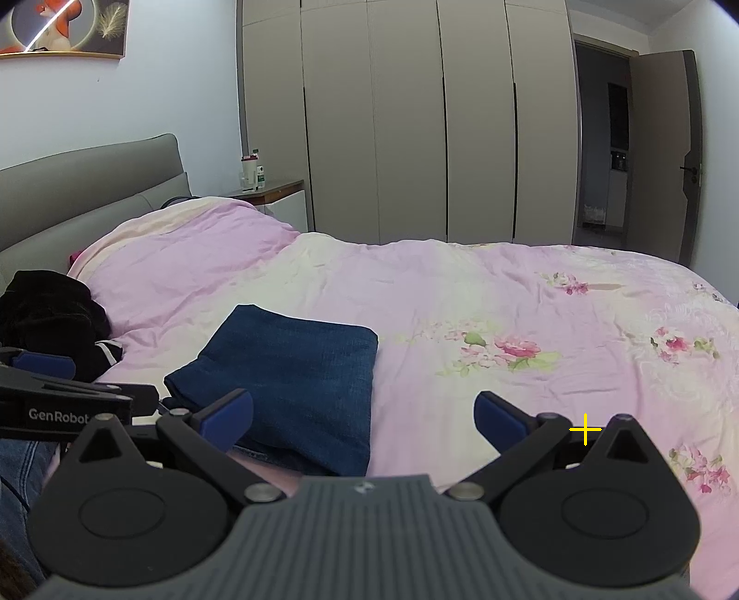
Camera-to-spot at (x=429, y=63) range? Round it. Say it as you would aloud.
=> one hundred seventy-one centimetres
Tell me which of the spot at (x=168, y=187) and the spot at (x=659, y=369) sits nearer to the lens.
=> the spot at (x=659, y=369)
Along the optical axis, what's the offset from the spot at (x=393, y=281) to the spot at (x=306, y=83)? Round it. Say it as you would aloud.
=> one hundred three centimetres
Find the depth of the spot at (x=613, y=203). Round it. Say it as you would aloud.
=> three hundred sixty-nine centimetres
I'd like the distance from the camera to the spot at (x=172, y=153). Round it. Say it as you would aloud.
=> one hundred twenty-six centimetres
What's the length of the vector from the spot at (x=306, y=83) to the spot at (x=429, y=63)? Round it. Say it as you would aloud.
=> seventy-nine centimetres
